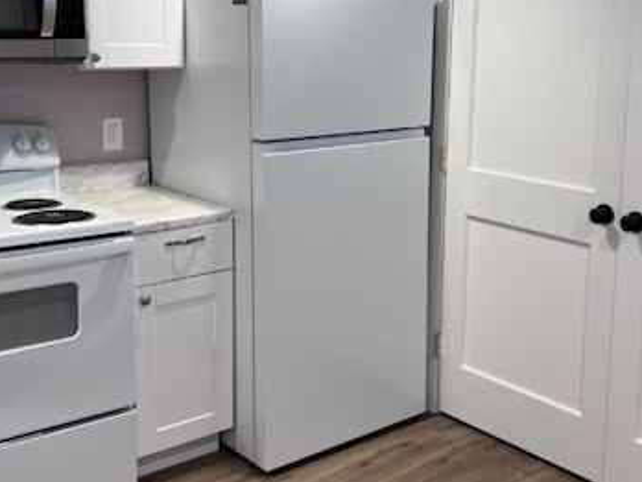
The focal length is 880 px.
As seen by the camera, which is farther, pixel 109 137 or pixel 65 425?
pixel 109 137

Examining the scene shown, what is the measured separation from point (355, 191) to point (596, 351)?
95 cm

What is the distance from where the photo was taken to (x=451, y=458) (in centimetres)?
314

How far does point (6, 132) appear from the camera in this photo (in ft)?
9.53

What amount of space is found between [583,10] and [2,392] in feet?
6.70

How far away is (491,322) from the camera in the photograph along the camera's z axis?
3191mm

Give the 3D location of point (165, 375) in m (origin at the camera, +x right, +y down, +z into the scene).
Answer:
(-0.50, 0.43, 2.91)

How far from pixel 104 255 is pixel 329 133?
820 mm

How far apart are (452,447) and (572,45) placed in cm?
148

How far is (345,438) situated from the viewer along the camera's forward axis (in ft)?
10.5

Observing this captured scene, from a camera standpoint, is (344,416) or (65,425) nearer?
(65,425)

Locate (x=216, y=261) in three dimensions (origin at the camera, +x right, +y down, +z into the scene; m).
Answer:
(-0.34, 0.06, 2.93)

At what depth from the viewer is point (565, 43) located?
2.74 metres

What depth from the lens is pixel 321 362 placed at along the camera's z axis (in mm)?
3054

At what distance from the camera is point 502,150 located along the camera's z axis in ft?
9.87

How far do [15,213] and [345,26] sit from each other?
3.89ft

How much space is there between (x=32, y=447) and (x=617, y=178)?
189 centimetres

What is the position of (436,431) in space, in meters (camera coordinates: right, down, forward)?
(0.43, 0.71, 3.35)

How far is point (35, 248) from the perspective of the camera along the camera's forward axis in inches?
96.3

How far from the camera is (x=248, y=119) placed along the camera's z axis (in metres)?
2.77
